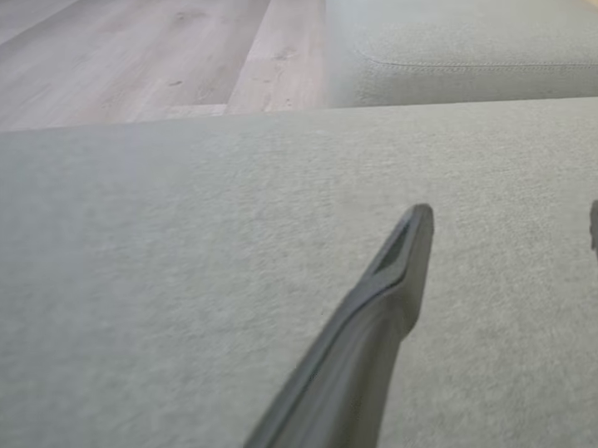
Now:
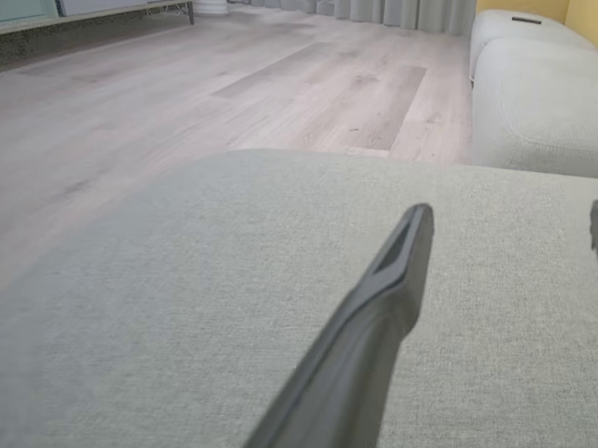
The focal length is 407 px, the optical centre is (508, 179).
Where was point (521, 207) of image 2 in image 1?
[338, 174]
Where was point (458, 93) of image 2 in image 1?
[316, 19]
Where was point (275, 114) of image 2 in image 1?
[61, 79]
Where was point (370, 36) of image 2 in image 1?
out of view
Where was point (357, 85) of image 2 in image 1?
[178, 25]
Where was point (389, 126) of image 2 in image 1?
[226, 72]
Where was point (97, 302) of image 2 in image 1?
out of view
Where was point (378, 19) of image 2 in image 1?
out of view
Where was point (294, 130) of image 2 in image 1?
[90, 97]
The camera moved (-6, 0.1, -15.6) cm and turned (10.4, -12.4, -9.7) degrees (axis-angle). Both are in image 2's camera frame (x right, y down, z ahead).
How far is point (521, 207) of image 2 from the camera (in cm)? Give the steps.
Match in image 1: (338, 174)
Lens distortion: small
Corrected for the turn = (338, 174) rotated by (-10.4, 12.4, 9.7) degrees = (430, 226)
Parallax in x = 430 - 521 = -91 px
Pixels from centre = 430 - 508 = -78 px
Depth = (focal length * move right - pixels from centre * move ahead) / parallax = (407 * (-6) - (-78) * (-15.6)) / (-91) = (-2442 - 1216.8) / (-91) = -3658.8 / (-91) = 40.2 cm
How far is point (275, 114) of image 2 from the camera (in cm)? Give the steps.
Match in image 1: (61, 79)
Lens distortion: too large to triangulate
Estimated depth: about 145.5 cm
